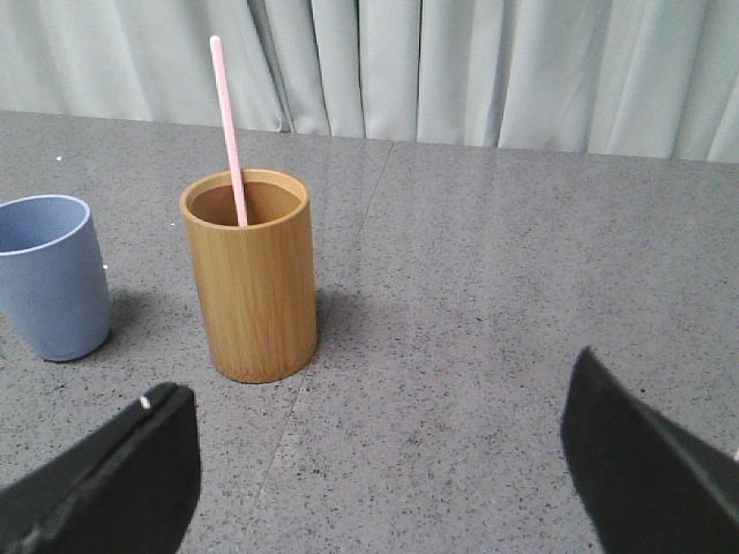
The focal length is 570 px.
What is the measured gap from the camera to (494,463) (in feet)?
1.16

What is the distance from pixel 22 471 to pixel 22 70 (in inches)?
26.88

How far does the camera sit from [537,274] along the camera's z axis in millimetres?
519

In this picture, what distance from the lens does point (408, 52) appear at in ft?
2.32

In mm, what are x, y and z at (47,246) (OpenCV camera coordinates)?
(-202, -11, 365)

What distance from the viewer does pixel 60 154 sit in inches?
28.91

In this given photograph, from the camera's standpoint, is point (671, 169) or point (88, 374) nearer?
point (88, 374)

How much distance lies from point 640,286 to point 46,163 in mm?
685

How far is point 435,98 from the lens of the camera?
2.416ft

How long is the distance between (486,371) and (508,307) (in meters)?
0.08

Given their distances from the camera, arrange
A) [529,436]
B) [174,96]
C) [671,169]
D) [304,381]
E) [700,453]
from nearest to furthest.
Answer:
1. [700,453]
2. [529,436]
3. [304,381]
4. [671,169]
5. [174,96]

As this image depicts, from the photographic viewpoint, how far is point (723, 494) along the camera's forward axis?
0.07 meters

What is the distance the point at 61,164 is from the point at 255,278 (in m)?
0.49

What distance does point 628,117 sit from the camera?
704 millimetres

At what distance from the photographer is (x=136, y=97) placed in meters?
0.82

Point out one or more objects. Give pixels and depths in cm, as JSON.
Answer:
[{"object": "pale pink chopstick", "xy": [228, 126], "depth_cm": 37.1}, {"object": "pale curtain", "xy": [462, 69], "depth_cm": 72.1}, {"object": "yellow-brown bamboo holder", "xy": [252, 277], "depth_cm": 35.1}]

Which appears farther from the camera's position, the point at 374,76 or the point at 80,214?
the point at 374,76

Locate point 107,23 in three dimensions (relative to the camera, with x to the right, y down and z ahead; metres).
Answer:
(-0.344, -0.320, 0.766)
